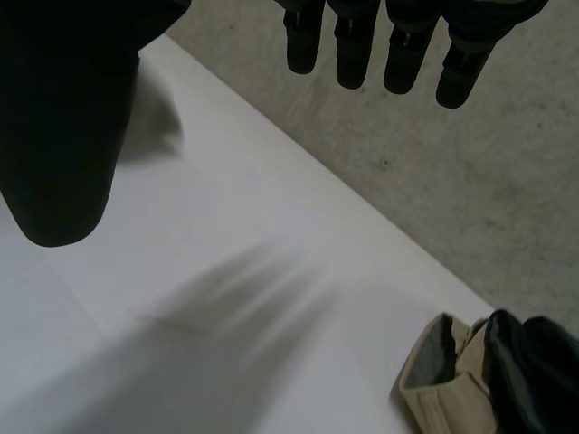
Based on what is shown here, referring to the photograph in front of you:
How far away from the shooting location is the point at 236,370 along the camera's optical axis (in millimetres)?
229

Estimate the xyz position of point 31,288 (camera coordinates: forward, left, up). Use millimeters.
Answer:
(197, 142, -42)

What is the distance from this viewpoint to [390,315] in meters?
0.37

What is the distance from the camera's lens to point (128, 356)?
0.654 feet

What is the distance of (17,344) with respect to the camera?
0.18 m

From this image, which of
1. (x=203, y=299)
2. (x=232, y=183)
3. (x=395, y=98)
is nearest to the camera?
(x=203, y=299)

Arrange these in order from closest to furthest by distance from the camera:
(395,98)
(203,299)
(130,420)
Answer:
(130,420) < (203,299) < (395,98)

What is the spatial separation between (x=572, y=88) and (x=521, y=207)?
177 mm

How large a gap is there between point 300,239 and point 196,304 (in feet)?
0.55

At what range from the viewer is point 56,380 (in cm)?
17.5

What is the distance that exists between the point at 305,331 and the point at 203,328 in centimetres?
8.8

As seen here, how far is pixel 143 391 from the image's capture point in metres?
0.19

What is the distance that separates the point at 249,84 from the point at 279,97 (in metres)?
0.07

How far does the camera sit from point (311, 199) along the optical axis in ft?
1.62

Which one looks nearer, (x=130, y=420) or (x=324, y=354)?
(x=130, y=420)

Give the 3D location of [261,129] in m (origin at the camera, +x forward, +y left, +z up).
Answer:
(0.612, 0.043, 0.145)

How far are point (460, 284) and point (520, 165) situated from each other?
209 mm

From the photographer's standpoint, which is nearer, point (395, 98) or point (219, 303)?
point (219, 303)

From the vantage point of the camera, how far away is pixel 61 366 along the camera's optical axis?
18.0 centimetres

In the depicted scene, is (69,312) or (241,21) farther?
(241,21)

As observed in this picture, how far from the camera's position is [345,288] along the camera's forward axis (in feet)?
1.19

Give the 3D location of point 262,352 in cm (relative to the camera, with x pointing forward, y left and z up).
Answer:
(24.9, 1.6, -9.7)

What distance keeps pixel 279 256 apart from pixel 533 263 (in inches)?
18.00
